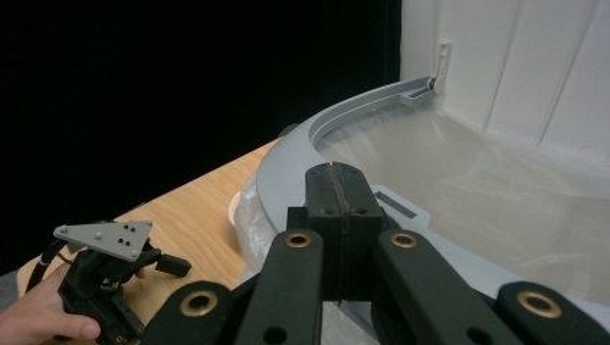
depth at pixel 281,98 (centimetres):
139.8
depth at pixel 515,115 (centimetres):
19.1
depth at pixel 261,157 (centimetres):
66.5
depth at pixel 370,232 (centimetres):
7.9
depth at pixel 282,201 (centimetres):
12.4
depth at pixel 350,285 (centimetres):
8.2
